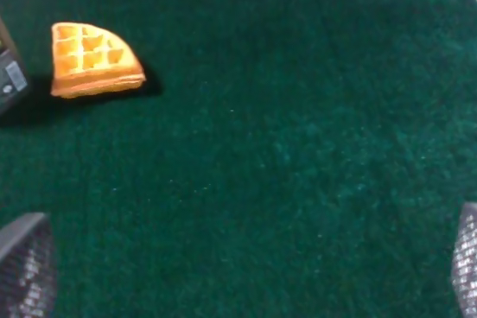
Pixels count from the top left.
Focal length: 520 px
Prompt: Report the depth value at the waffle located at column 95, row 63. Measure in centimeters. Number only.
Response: 49.1

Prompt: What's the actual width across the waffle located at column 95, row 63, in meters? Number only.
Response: 0.078

